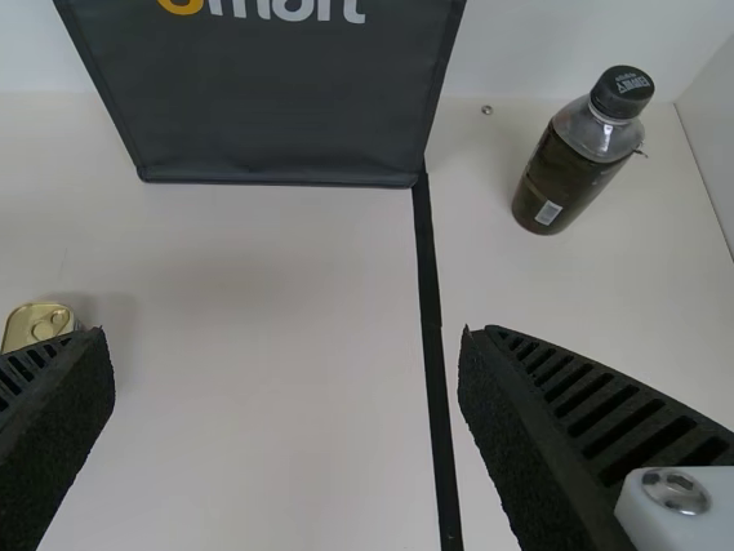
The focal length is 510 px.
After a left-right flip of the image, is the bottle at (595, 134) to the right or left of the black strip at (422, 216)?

left

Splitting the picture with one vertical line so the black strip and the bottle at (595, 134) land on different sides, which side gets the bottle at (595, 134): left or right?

right

